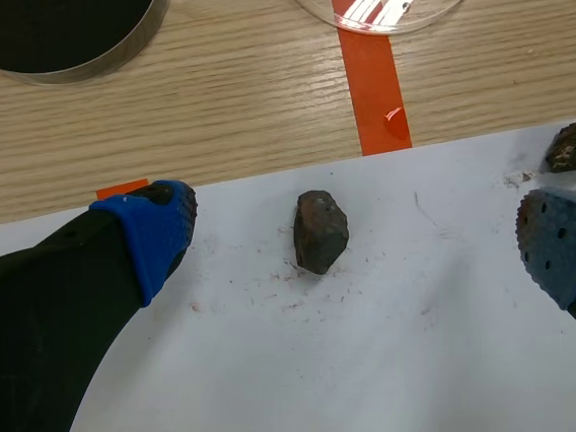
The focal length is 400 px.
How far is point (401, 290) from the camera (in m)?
0.150
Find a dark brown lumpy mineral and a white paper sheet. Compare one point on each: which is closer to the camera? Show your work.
Dark brown lumpy mineral: pixel (320, 231), depth: about 12.7 cm
White paper sheet: pixel (388, 360), depth: about 14.8 cm
Depths: 12.7 < 14.8
Closer to the camera: dark brown lumpy mineral
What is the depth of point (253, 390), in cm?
14.4
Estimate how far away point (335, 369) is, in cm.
14.6
